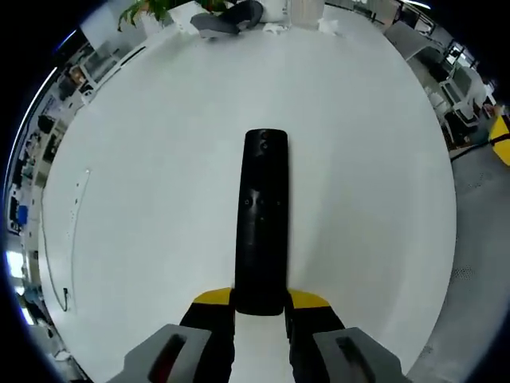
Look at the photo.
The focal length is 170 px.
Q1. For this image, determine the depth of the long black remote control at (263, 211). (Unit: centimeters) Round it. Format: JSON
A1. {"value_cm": 11}

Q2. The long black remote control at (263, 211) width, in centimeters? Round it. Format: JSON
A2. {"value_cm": 4}

